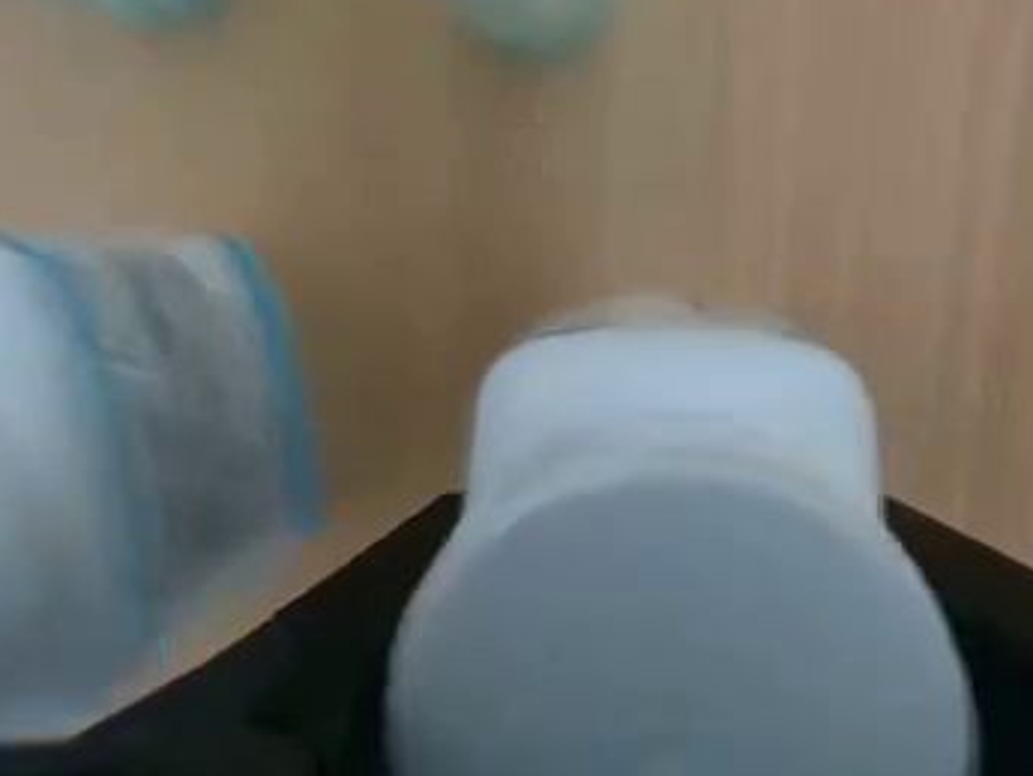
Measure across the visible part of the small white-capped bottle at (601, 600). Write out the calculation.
True span ~ 3.7 cm
Opposite edges: (411, 600), (935, 600)
Span in pixels = 935 - 411 = 524 px
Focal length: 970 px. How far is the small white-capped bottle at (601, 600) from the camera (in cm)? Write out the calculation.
Depth = focal length * true span / span in pixels = 970 * 3.7 / 524 = 6.8 cm
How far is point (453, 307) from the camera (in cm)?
14.6
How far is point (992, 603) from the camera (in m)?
0.078
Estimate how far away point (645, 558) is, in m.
0.068
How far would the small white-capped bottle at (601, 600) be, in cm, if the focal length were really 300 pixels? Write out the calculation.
Depth = focal length * true span / span in pixels = 300 * 3.7 / 524 = 2.1 cm
